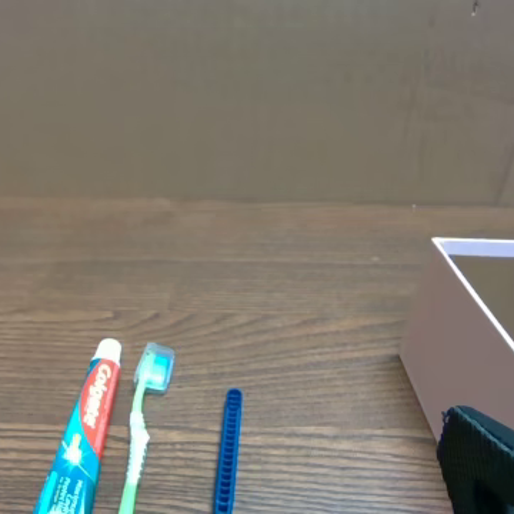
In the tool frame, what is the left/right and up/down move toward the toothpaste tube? That's 7.8 centimeters left and 14.6 centimeters down.
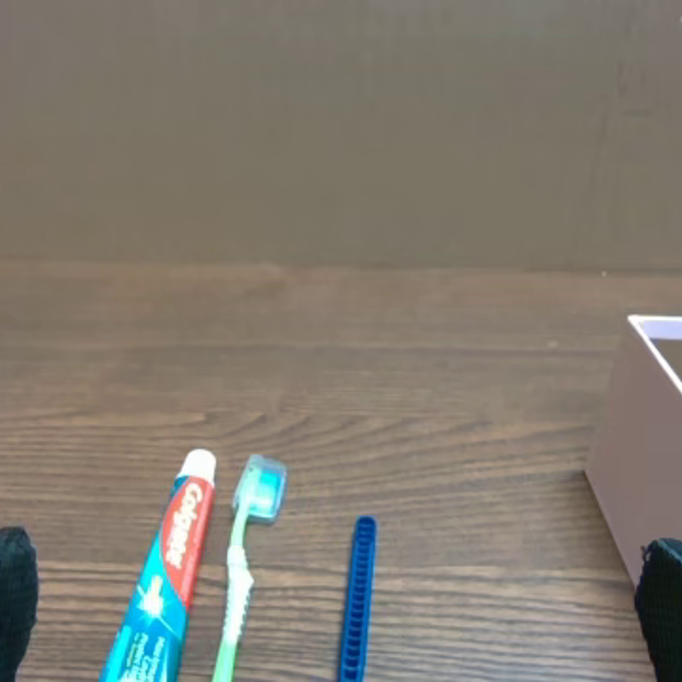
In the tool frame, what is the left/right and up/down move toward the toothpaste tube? That's 7.8 centimeters left and 14.7 centimeters down.
